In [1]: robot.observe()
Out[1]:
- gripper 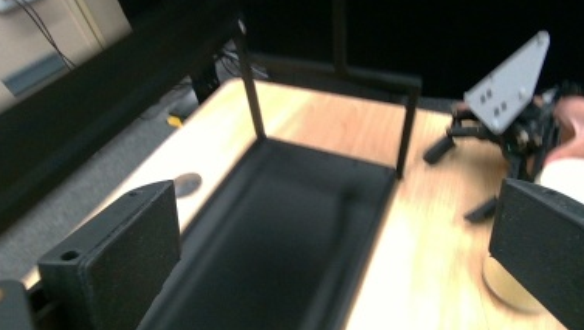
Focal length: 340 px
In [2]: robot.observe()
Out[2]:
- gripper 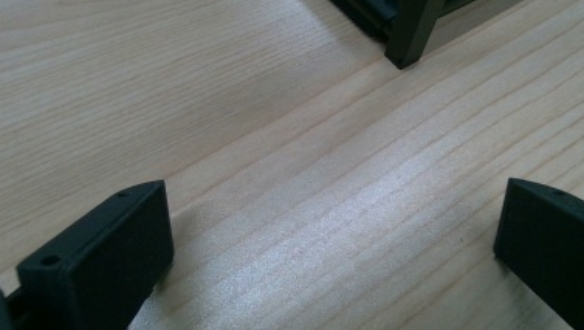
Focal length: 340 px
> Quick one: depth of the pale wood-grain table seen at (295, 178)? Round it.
approx. 13 cm
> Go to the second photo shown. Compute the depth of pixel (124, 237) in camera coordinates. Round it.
approx. 7 cm
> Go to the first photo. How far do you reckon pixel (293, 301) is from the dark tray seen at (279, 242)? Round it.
approx. 6 cm
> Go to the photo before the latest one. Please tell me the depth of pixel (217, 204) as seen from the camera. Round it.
approx. 39 cm
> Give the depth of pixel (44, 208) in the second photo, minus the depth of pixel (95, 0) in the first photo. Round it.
-143 cm
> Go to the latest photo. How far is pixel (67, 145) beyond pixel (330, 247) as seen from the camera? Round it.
approx. 2 cm
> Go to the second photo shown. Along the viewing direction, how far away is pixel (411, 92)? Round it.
approx. 15 cm
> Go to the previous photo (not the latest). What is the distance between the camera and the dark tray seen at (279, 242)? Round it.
approx. 35 cm
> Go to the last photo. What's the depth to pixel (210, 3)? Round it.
approx. 18 cm
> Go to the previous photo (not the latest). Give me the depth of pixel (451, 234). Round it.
approx. 34 cm
